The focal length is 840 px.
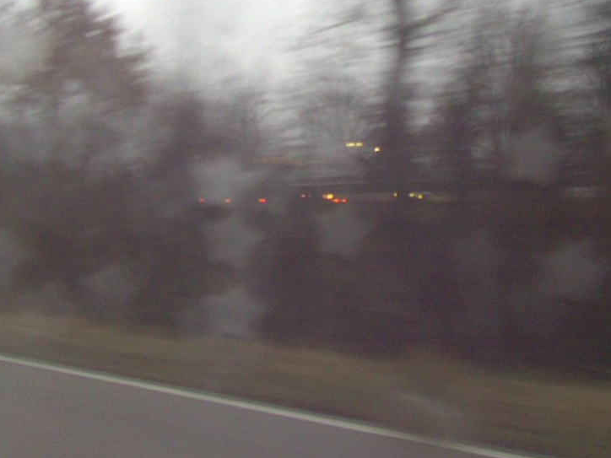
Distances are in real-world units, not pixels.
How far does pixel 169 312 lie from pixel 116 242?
220cm

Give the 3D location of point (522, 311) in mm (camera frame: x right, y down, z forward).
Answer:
(2517, 933, 9876)

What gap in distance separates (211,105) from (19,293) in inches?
216

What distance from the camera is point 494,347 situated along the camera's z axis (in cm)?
1024

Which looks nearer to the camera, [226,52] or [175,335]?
[175,335]

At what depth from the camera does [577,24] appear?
10.7 m

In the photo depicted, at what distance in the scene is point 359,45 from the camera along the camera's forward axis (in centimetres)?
1811

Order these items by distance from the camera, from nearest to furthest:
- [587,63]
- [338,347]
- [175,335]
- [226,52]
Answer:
[587,63] < [338,347] < [175,335] < [226,52]

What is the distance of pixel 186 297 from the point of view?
13325 mm

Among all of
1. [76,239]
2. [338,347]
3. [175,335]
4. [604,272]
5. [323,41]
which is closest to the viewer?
[604,272]

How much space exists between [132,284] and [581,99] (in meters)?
8.53

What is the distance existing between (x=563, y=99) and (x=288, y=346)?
16.7 ft

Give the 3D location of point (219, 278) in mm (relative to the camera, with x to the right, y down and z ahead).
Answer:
(-1438, 807, 13989)

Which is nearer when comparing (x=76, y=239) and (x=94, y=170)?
(x=94, y=170)

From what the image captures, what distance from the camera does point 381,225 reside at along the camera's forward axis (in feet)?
43.9

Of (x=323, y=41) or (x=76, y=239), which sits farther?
(x=323, y=41)

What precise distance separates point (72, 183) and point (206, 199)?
3.10m

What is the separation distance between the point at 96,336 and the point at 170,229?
307cm

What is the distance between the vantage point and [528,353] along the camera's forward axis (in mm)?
9868

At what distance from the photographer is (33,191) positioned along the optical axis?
18210 mm

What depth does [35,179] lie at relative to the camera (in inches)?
728

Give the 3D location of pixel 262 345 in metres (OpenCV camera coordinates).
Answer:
(-0.62, 1.63, 12.16)

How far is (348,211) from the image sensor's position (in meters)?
13.6
